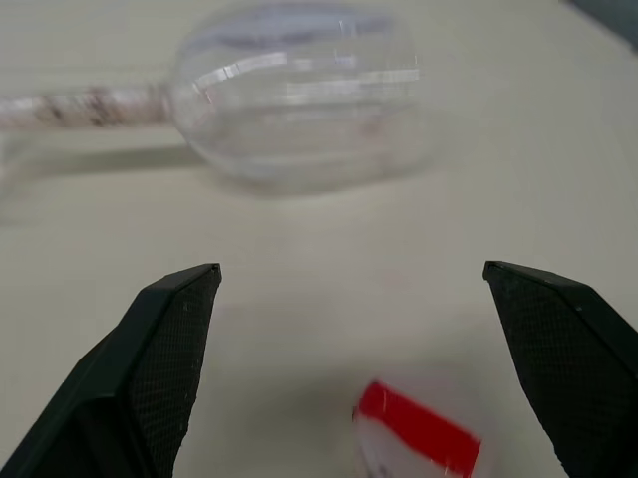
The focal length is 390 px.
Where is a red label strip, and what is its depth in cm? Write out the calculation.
Location: (426, 432)
Edge pixels: (363, 395), (475, 461)
Size in the image = √((475 - 363)² + (461 - 395)²) = 130 px
True size ≈ 3.2 cm
Depth = focal length · true size / size in the image = 390 · 3.2 / 130 = 9.6 cm
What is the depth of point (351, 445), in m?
0.102
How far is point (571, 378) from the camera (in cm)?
7.0
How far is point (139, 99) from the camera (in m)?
0.164
